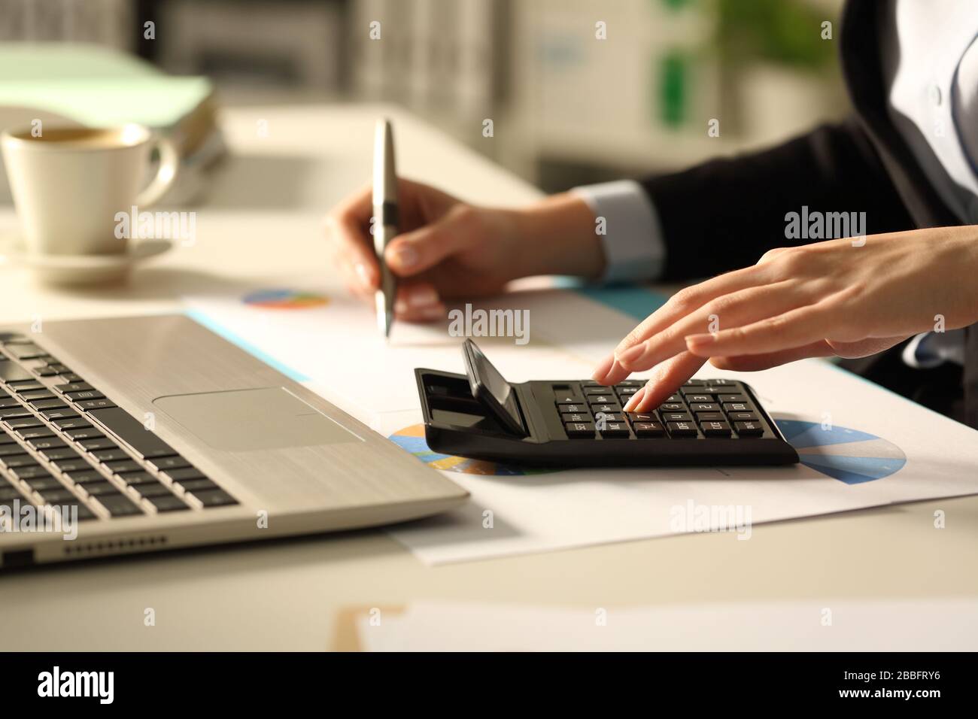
[request] which one closer to camera, the laptop touchpad at (254,419) or the white shirt cuff at (627,230)?
[reply] laptop touchpad
[request] Can you tell how far the black calculator at (593,422) is from the camera, in millimeters? Roughly is fine.
[reply] 777
